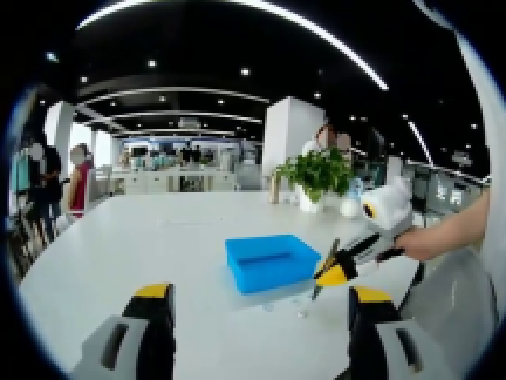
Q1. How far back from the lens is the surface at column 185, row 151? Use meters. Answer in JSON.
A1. {"result_m": 4.57}

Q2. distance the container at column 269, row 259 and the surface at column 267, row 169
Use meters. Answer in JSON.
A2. {"result_m": 3.39}

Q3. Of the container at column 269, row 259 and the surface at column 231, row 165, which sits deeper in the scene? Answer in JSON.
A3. {"result": "surface at column 231, row 165"}

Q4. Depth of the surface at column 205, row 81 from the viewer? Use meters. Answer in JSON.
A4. {"result_m": 2.56}

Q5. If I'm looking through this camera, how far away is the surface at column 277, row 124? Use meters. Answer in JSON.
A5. {"result_m": 3.20}

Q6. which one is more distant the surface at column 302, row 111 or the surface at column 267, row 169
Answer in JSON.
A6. {"result": "surface at column 267, row 169"}

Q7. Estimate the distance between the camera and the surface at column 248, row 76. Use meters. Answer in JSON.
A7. {"result_m": 2.45}

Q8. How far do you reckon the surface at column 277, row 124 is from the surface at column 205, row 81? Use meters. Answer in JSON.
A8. {"result_m": 1.83}

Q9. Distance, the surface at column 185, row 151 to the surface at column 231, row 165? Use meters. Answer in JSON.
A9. {"result_m": 2.31}

